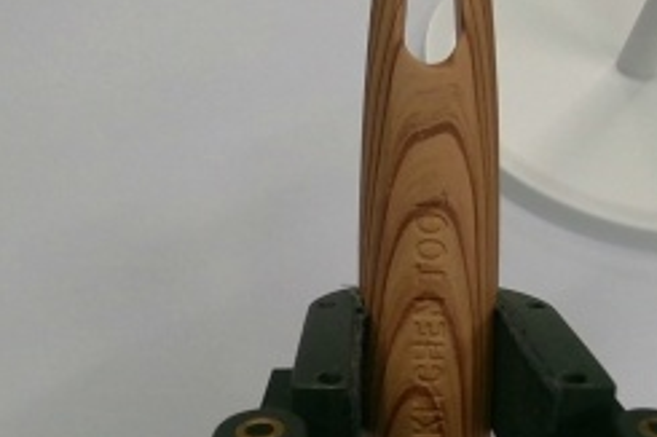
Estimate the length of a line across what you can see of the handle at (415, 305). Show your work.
Actual span ≈ 2.2 cm
Opposite edges: (363, 305), (494, 305)
Span in pixels = 494 - 363 = 131 px
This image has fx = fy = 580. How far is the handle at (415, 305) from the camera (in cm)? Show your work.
Distance = focal length * actual span / span in pixels = 580 * 2.2 / 131 = 9.7 cm
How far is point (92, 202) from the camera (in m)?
0.244
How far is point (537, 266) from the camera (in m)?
0.236
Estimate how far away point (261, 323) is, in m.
0.216
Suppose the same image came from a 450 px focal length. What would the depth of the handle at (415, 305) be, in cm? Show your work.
Distance = focal length * actual span / span in pixels = 450 * 2.2 / 131 = 7.6 cm
